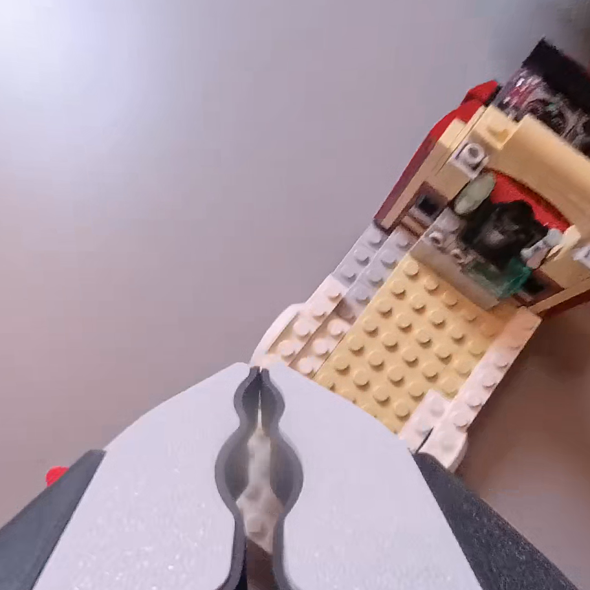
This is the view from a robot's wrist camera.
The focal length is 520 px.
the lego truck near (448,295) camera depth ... 17.3 centimetres
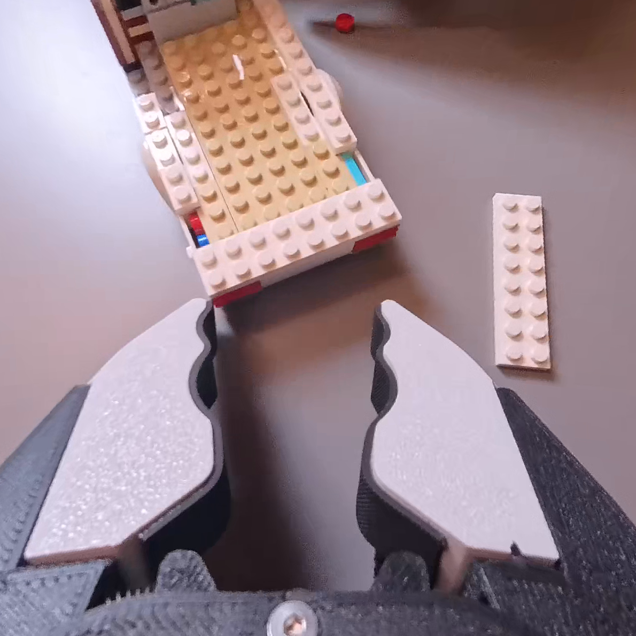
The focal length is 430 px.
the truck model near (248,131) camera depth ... 14.9 centimetres
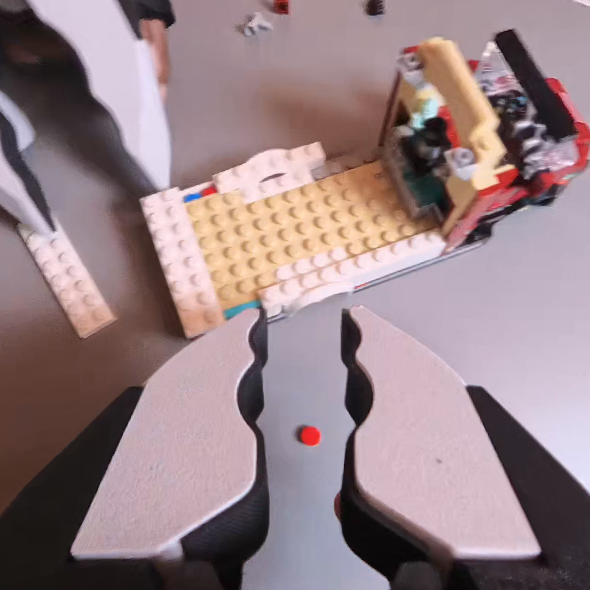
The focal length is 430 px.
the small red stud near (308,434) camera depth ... 17.2 centimetres
